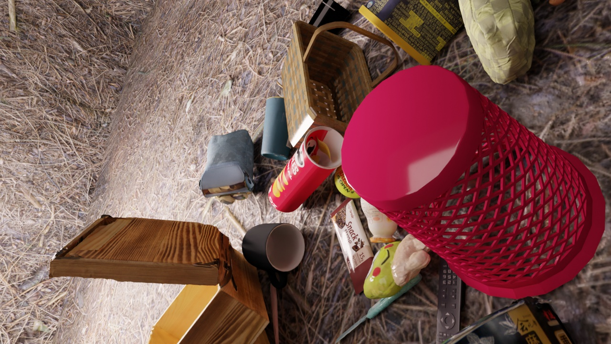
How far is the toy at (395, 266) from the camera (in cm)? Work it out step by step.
Opposite edges: (364, 293), (422, 243)
Actual span across the view ≈ 10.1 cm
Apparent span = sqrt((422 - 364)^2 + (293 - 243)^2) = 77 px
Focal length ≈ 440 px
Distance = focal length * actual span / apparent span = 440 * 10.1 / 77 = 57.7 cm
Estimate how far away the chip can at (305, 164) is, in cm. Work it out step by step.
Opposite edges: (335, 130), (280, 211)
Actual span across the view ≈ 16.7 cm
Apparent span = sqrt((335 - 280)^2 + (211 - 130)^2) = 98 px
Distance = focal length * actual span / apparent span = 440 * 16.7 / 98 = 75.0 cm
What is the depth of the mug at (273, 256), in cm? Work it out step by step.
Opposite edges: (278, 223), (278, 289)
Actual span across the view ≈ 12.1 cm
Apparent span = 289 - 223 = 66 px
Distance = focal length * actual span / apparent span = 440 * 12.1 / 66 = 80.7 cm
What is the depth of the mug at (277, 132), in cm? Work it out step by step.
Opposite edges: (280, 96), (274, 159)
Actual span across the view ≈ 13.5 cm
Apparent span = sqrt((280 - 274)^2 + (159 - 96)^2) = 63 px
Distance = focal length * actual span / apparent span = 440 * 13.5 / 63 = 94.3 cm
